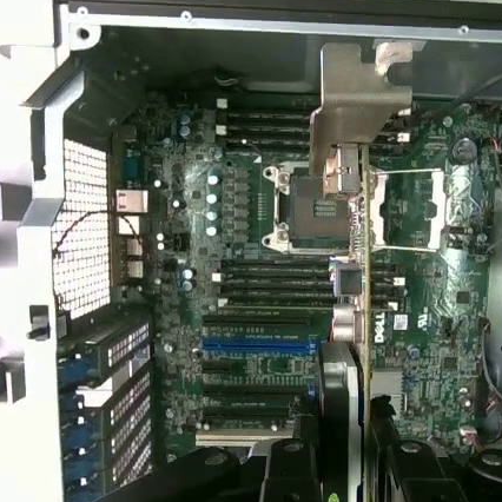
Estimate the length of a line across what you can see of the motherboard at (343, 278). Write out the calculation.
Actual size ≈ 30.3 cm
Opposite edges: (122, 274), (486, 282)
Apparent size = √((486 − 122)² + (282 − 274)²) = 364 px
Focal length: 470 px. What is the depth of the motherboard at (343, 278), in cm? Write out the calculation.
Distance from the camera = focal length × actual size / apparent size = 470 × 30.3 / 364 = 39.1 cm
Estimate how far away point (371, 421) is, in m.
0.137
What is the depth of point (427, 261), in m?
0.394
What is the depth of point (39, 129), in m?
0.243
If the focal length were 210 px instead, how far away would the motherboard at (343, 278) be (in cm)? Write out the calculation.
Distance from the camera = focal length × actual size / apparent size = 210 × 30.3 / 364 = 17.5 cm
